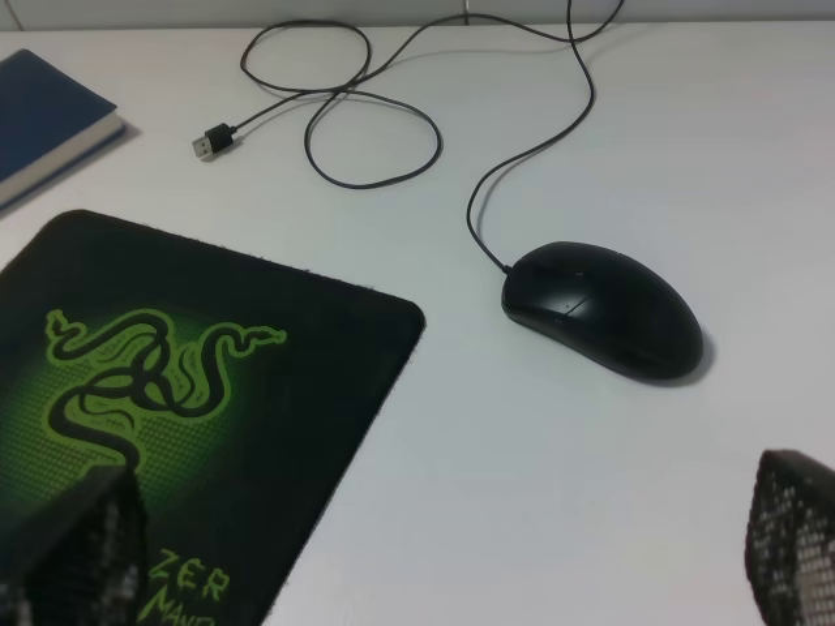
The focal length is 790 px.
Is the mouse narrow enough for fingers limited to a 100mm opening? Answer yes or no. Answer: Yes.
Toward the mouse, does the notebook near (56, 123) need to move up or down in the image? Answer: Down.
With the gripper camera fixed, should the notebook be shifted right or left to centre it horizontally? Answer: Right.
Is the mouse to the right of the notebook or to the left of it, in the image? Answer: Right.
